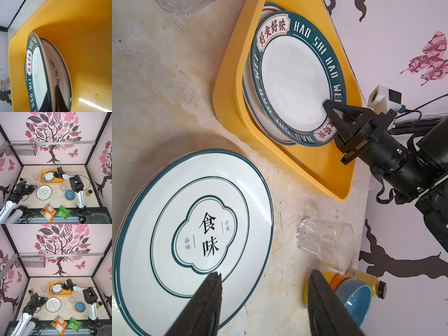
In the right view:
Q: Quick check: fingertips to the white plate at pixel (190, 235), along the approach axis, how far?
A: Roughly 11.2 centimeters
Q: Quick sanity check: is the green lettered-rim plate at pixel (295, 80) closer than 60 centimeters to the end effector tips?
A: Yes
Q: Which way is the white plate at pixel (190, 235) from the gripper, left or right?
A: Left
